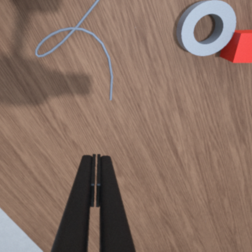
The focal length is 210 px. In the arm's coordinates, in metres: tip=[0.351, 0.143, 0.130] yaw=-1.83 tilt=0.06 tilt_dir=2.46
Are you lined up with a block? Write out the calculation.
Block: at (246, 46)
Going straight down, the gripper lands at: (101, 80)
Offset right in the image ≈ 0.157 m
Offset up in the image ≈ 0.056 m
Image right, in the arm's axes = (cos(yaw), sin(yaw)) = (cos(-1.83), sin(-1.83)) = (-0.256, -0.967)
Image up, in the arm's axes = (-sin(yaw), cos(yaw)) = (0.967, -0.256)
Move = offset right × image right + offset up × image up = 0.157 × (-0.256, -0.967) + 0.056 × (0.967, -0.256) = (0.014, -0.166) m
New position = tip + move = (0.351, 0.143) + (0.014, -0.166) = (0.365, -0.023) m
Distance to move = √(0.014² + (-0.166)²) = 0.167 m
Lined up (within 0.02 m)? 0.167 ≥ 0.02, so no
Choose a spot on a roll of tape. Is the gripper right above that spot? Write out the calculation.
Roll of tape: at (219, 32)
Going straight down, the gripper lands at: (101, 80)
Offset right in the image ≈ 0.133 m
Offset up in the image ≈ 0.067 m
Image right, in the arm's axes = (cos(yaw), sin(yaw)) = (cos(-1.83), sin(-1.83)) = (-0.256, -0.967)
Image up, in the arm's axes = (-sin(yaw), cos(yaw)) = (0.967, -0.256)
Move = offset right × image right + offset up × image up = 0.133 × (-0.256, -0.967) + 0.067 × (0.967, -0.256) = (0.031, -0.146) m
New position = tip + move = (0.351, 0.143) + (0.031, -0.146) = (0.382, -0.003) m
Distance to move = √(0.031² + (-0.146)²) = 0.149 m
Lined up (within 0.02 m)? 0.149 ≥ 0.02, so no
